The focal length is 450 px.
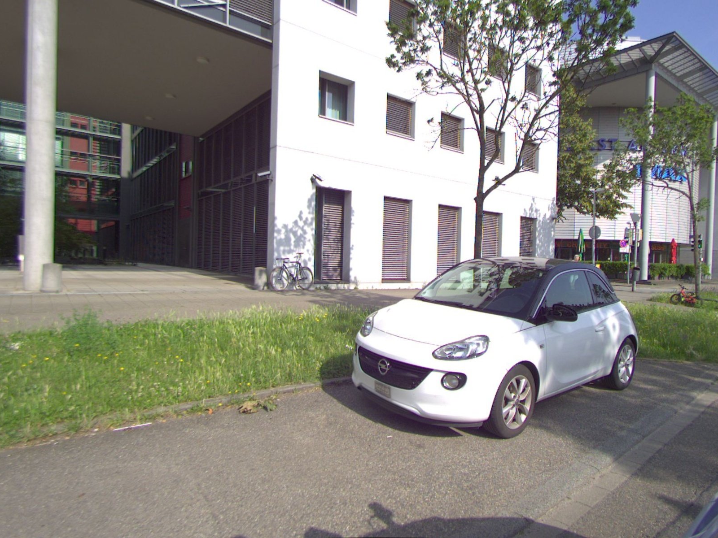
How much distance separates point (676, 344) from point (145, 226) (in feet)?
119

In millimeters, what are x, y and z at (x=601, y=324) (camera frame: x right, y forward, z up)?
(2576, 4602, -568)

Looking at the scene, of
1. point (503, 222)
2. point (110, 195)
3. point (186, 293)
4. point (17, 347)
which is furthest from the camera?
point (110, 195)

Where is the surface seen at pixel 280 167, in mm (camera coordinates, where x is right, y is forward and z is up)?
(-2274, 13092, 2850)

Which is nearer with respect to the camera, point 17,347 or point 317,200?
point 17,347

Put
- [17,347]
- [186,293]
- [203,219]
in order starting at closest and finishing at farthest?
[17,347] → [186,293] → [203,219]

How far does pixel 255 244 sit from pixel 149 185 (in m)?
20.8

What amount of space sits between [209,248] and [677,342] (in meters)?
20.5

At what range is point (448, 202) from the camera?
56.5 ft

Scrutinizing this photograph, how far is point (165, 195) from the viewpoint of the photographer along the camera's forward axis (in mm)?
30020

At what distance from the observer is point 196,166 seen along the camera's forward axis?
24.4 metres

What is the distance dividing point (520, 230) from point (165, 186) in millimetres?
22754

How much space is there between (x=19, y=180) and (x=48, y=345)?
7.30 m

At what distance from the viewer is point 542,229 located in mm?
21075

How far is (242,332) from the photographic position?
6.06 metres

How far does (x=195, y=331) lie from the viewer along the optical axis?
585 centimetres

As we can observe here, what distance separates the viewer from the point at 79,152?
3946 cm

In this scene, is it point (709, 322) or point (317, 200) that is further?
point (317, 200)

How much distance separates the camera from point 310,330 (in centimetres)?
654

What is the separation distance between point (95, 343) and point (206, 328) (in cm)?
134

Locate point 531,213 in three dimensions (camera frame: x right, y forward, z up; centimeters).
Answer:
(809, 2048, 250)

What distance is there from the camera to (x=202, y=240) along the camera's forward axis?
77.2 feet
